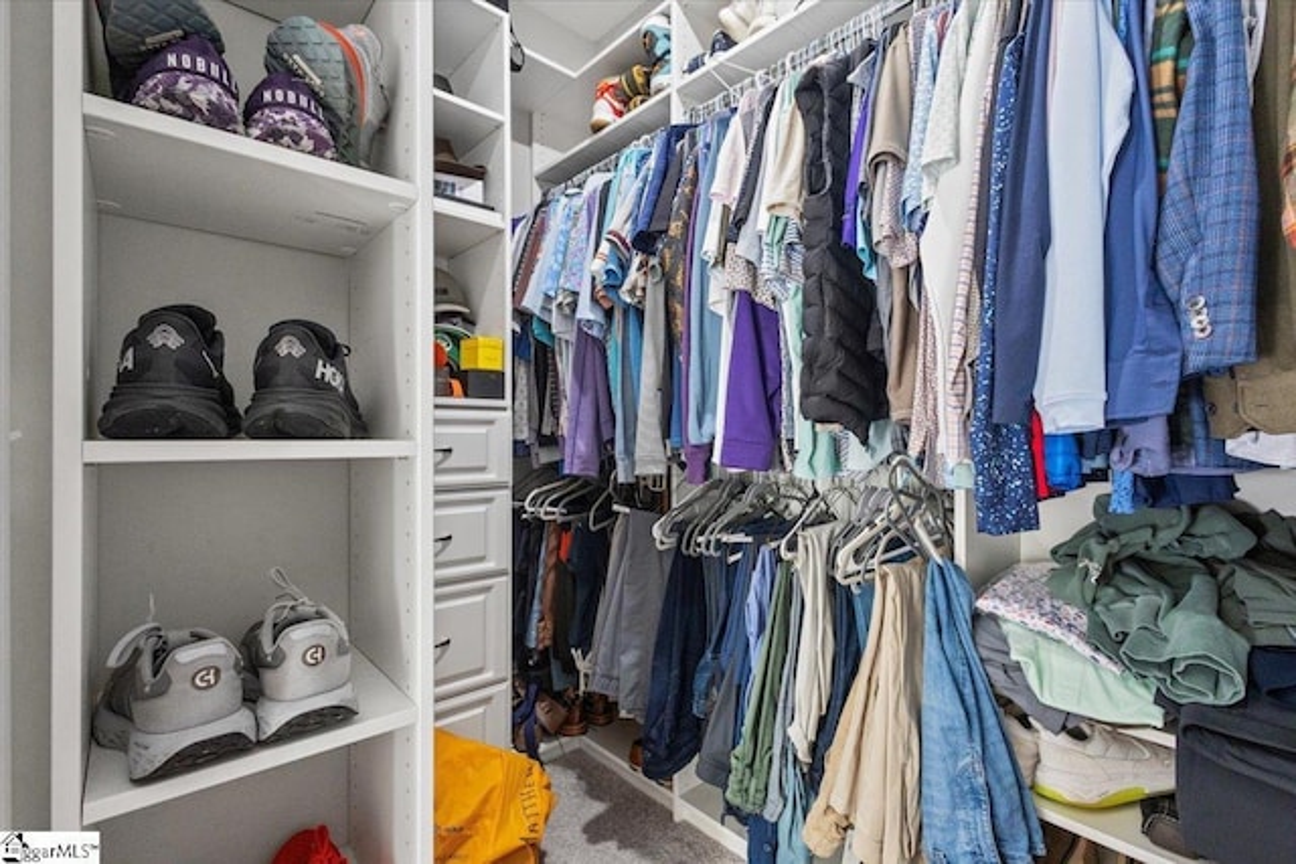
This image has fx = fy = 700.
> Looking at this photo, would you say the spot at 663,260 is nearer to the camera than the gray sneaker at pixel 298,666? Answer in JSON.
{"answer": false}
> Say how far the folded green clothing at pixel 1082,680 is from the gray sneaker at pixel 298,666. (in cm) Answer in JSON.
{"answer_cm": 95.2}
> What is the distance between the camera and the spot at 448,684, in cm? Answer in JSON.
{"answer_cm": 131.6}
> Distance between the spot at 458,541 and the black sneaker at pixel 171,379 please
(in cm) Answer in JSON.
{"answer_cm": 72.0}
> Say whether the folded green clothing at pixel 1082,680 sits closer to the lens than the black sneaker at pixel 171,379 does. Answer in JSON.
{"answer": false}
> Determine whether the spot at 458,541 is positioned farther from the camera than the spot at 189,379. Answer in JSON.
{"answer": true}
